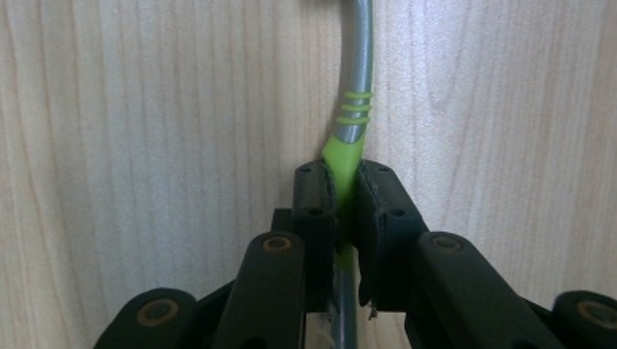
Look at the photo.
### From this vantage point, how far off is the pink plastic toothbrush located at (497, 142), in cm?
Not in frame

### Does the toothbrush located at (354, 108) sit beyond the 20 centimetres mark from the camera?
No

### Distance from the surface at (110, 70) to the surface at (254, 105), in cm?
4.4 centimetres

